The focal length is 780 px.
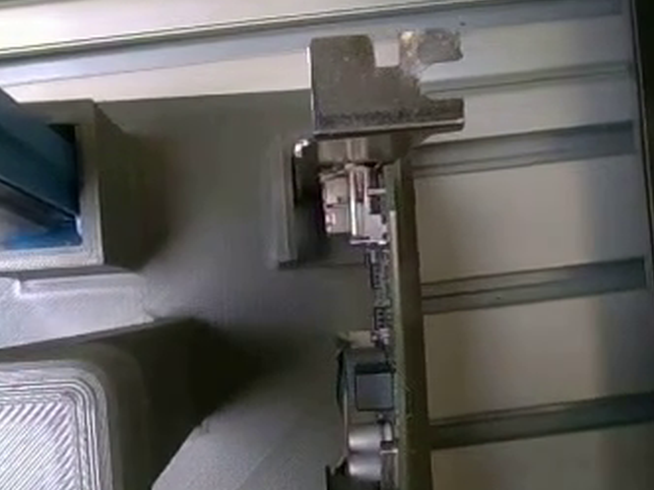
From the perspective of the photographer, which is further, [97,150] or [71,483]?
[97,150]

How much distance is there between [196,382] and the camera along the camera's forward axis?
0.212m

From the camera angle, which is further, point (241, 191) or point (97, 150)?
point (241, 191)

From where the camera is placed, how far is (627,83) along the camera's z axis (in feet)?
0.755

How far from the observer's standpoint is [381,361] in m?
0.143

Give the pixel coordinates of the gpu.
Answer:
[389,335]

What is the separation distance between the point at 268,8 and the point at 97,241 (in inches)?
3.62

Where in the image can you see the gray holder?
(174, 237)

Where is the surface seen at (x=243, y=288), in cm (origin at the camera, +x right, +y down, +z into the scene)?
(-2.3, 1.2, 21.5)

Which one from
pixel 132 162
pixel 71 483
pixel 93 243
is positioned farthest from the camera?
pixel 132 162

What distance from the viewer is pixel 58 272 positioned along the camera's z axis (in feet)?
0.635

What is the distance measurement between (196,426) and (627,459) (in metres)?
0.124

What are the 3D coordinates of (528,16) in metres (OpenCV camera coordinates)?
(0.058, -0.065, 0.231)

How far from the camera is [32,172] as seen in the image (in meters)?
0.153

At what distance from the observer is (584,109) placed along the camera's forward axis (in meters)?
0.229

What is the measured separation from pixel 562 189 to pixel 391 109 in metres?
0.134

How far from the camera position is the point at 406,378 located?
0.139 m

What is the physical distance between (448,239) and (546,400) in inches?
2.15

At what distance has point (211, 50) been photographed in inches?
8.97
